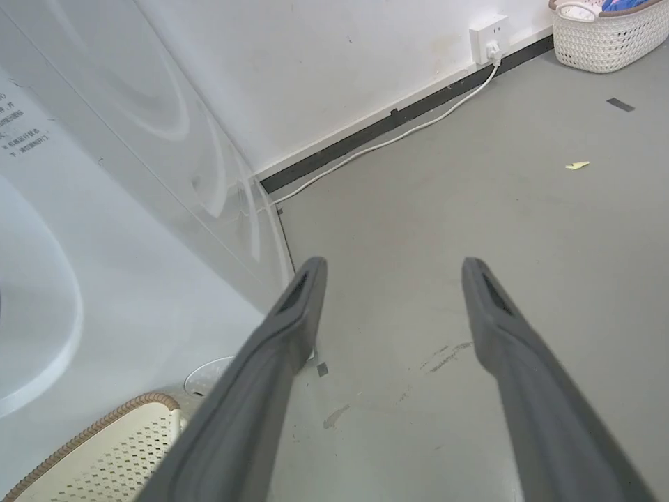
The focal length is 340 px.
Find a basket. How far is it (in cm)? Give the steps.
Location: (601, 42)
Edges: (553, 36), (667, 36)
Size in pixels = 667 - 553 = 114 px
Actual size ≈ 26.4 cm
Depth = focal length * actual size / size in pixels = 340 * 26.4 / 114 = 78.7 cm
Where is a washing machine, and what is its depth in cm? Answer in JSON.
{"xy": [118, 270], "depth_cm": 31.5}
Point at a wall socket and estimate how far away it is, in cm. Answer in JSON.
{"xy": [489, 30], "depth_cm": 83.9}
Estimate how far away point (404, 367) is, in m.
0.523
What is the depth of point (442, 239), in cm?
65.9
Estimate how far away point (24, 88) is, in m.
0.211
